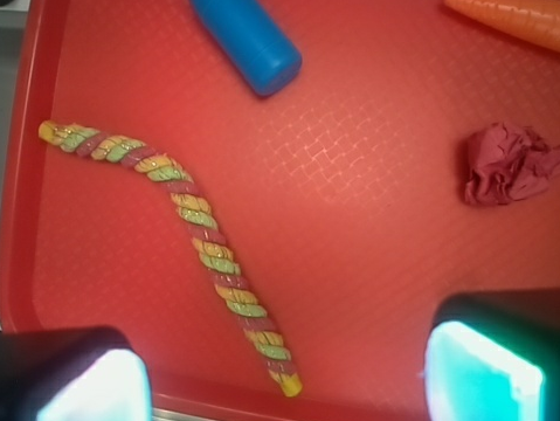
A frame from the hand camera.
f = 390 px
Estimate depth: the bottle at (234, 18). (Unit: cm) Answer in a sentence.
The depth is 20.5 cm.
What is the Euclidean distance between the spot at pixel (124, 227) and the bottle at (234, 18)? (Unit: cm) Answer in a sentence.
My estimate is 13.7 cm.
Quick one: depth of the spot at pixel (409, 398)? (Unit: cm) Answer in a sentence.
I'd say 23.5 cm.
